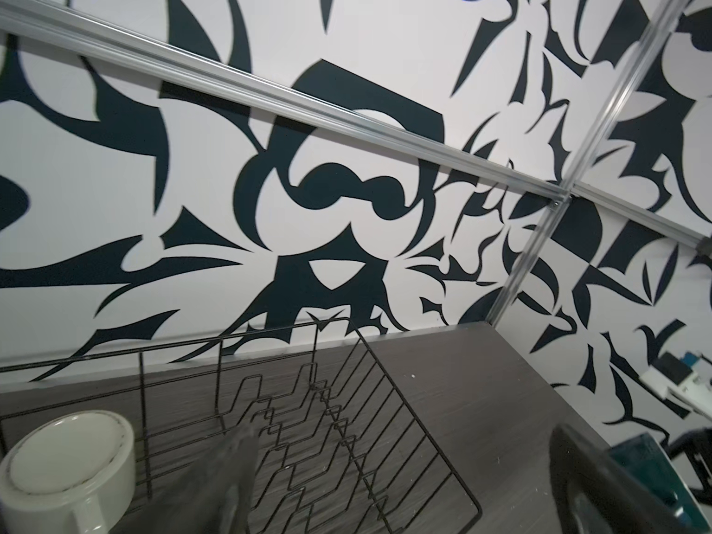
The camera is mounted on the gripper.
To centre the white mug at (65, 476) in a zoomed-in view, which direction should the view window pan, left or right? left
If the image centre were the origin and the x-axis pointed right, would the white mug at (65, 476)'s x value be negative or positive? negative
